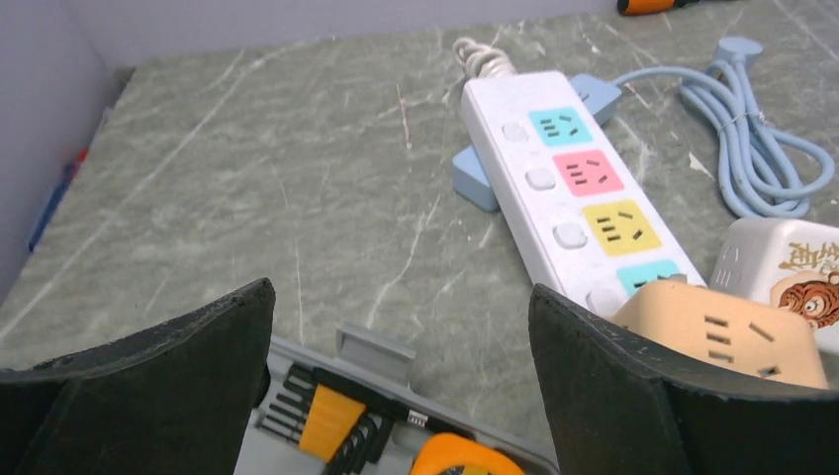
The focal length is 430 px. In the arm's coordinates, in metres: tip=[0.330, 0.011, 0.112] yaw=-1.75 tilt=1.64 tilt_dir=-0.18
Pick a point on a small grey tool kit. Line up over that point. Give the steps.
Small grey tool kit: pixel (336, 420)
Spot straight below the gripper: (412, 377)
Error right in the picture ≈ -0.036 m
Error up in the picture ≈ -0.015 m
Picture right, in the arm's axes = (cos(yaw), sin(yaw)) = (cos(-1.75), sin(-1.75)) = (-0.178, -0.984)
Picture up, in the arm's axes = (-sin(yaw), cos(yaw)) = (0.984, -0.178)
Move = error right · picture right + error up · picture up = -0.036 · (-0.178, -0.984) + (-0.015) · (0.984, -0.178) = (-0.008, 0.038) m
New position = tip + move = (0.330, 0.011) + (-0.008, 0.038) = (0.322, 0.049) m
Distance to move = √((-0.008)² + 0.038²) = 0.039 m
Lined up before the move (within 0.02 m)? 0.039 ≥ 0.02, so no
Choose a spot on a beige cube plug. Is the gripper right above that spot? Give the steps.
Beige cube plug: pixel (727, 336)
Spot straight below the gripper: (412, 377)
Error right in the picture ≈ 0.107 m
Error up in the picture ≈ -0.017 m (as if seen from straight overhead; perspective puts the point's pixel above the landing spot)
Picture right, in the arm's axes = (cos(yaw), sin(yaw)) = (cos(-1.75), sin(-1.75)) = (-0.178, -0.984)
Picture up, in the arm's axes = (-sin(yaw), cos(yaw)) = (0.984, -0.178)
Move = error right · picture right + error up · picture up = 0.107 · (-0.178, -0.984) + (-0.017) · (0.984, -0.178) = (-0.036, -0.102) m
New position = tip + move = (0.330, 0.011) + (-0.036, -0.102) = (0.294, -0.091) m
Distance to move = √((-0.036)² + (-0.102)²) = 0.108 m
Lined up (within 0.02 m)? 0.108 ≥ 0.02, so no
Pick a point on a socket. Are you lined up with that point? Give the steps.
Socket: pixel (568, 188)
Spot straight below the gripper: (412, 377)
Error right in the picture ≈ 0.092 m
Error up in the picture ≈ 0.105 m
Picture right, in the arm's axes = (cos(yaw), sin(yaw)) = (cos(-1.75), sin(-1.75)) = (-0.178, -0.984)
Picture up, in the arm's axes = (-sin(yaw), cos(yaw)) = (0.984, -0.178)
Move = error right · picture right + error up · picture up = 0.092 · (-0.178, -0.984) + 0.105 · (0.984, -0.178) = (0.087, -0.109) m
New position = tip + move = (0.330, 0.011) + (0.087, -0.109) = (0.417, -0.098) m
Distance to move = √(0.087² + (-0.109)²) = 0.139 m
Lined up (within 0.02 m)? 0.139 ≥ 0.02, so no
